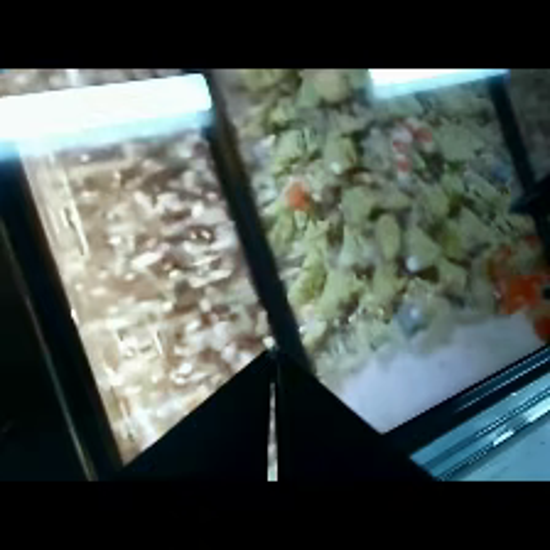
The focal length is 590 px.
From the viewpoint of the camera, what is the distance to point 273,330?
0.49m

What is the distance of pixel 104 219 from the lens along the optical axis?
1.445 ft

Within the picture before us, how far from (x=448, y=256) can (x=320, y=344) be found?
17.9 cm

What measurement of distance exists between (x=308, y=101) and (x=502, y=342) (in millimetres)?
320

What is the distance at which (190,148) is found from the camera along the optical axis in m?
0.48

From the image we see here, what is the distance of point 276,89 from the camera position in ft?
1.73

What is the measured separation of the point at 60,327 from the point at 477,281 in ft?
1.37

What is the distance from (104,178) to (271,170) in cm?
14.6

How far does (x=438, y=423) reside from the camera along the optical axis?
1.869 feet

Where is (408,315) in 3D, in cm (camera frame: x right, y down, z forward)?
(14.6, 3.0, 56.4)

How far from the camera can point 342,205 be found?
54.2 centimetres

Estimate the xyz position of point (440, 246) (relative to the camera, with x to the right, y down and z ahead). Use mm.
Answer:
(185, -38, 593)

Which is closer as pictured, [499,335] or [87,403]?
[87,403]

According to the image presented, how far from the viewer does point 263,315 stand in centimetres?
49.3

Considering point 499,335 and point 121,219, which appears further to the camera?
point 499,335

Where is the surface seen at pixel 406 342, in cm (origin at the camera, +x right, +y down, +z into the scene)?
(14.2, 5.5, 56.0)

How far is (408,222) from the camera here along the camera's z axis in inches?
22.71

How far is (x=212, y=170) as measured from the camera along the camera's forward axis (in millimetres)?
486

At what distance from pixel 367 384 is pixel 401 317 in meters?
0.07

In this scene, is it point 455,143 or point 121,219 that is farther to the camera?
point 455,143

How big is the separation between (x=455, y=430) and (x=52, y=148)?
44.6 centimetres
